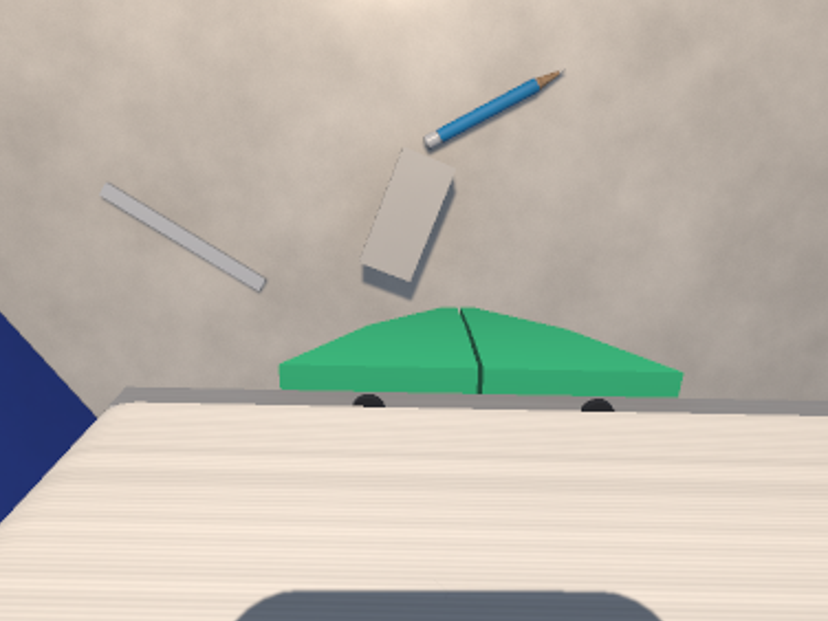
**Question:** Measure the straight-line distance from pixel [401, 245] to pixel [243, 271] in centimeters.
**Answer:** 9.5 centimeters

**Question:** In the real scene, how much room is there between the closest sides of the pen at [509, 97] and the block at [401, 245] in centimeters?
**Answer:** 0.4 centimeters

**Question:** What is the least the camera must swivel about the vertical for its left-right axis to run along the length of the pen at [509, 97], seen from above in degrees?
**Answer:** 27°

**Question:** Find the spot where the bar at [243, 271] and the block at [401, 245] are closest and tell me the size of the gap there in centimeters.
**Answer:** 5.7 centimeters

